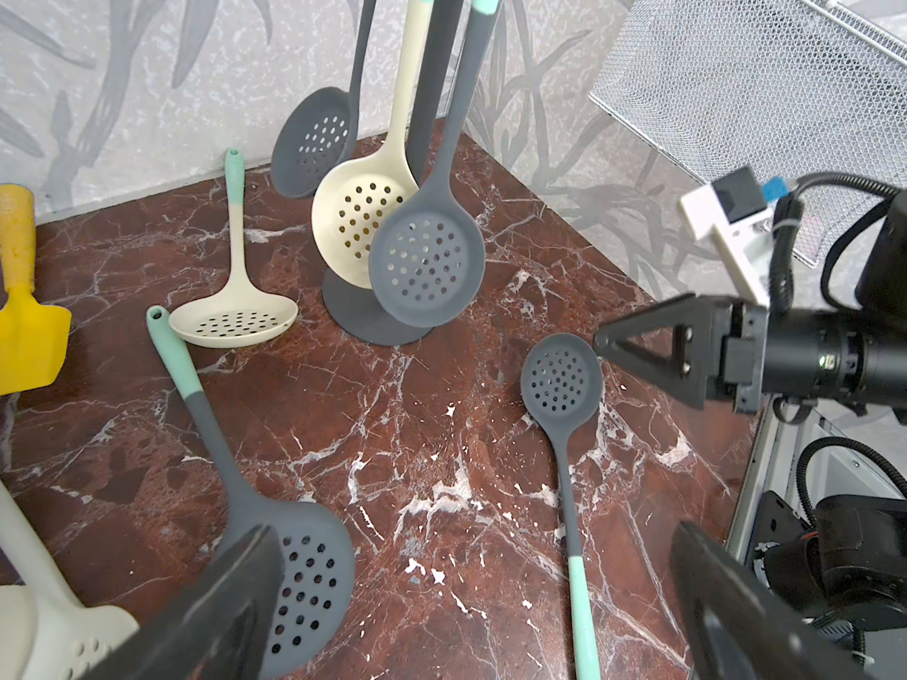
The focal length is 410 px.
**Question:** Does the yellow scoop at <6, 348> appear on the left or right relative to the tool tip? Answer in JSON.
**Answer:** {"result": "left"}

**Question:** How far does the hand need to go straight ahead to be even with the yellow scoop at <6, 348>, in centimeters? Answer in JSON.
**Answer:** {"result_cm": 20.9}

